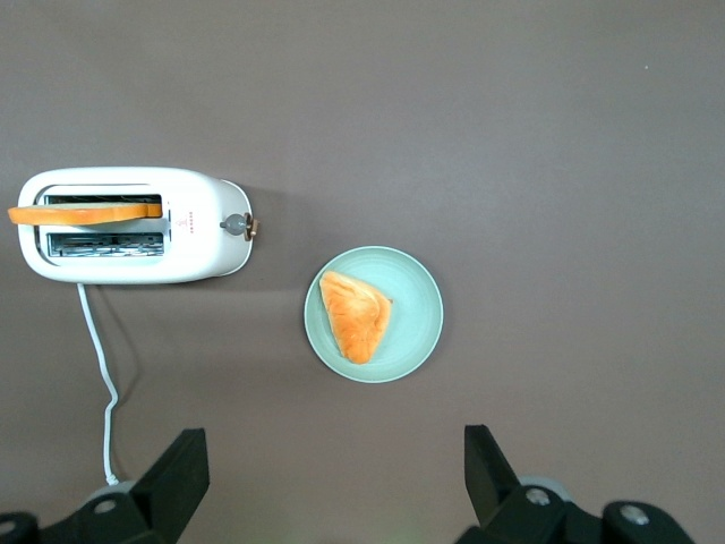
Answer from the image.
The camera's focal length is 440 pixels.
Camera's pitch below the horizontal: 85 deg
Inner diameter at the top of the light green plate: 0.18 metres
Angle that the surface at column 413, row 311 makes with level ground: 2 deg
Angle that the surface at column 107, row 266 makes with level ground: 15 deg
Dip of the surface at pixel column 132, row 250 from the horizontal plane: 59 deg
